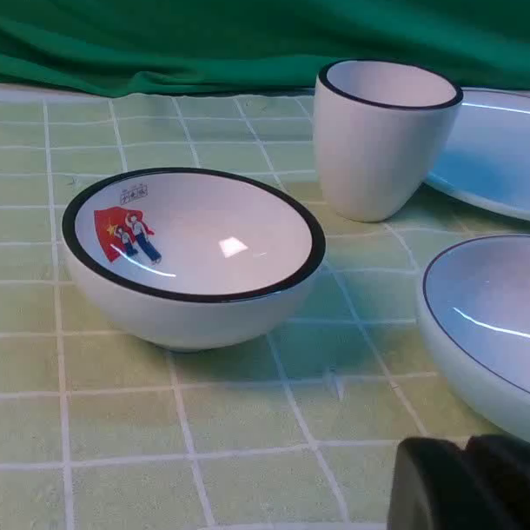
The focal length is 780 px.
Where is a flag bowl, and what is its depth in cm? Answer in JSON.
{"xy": [195, 252], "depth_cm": 37.9}
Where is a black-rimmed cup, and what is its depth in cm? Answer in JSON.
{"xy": [386, 140], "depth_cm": 40.4}
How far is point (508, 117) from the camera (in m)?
0.56
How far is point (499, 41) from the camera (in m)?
0.62
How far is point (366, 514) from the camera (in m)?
0.28
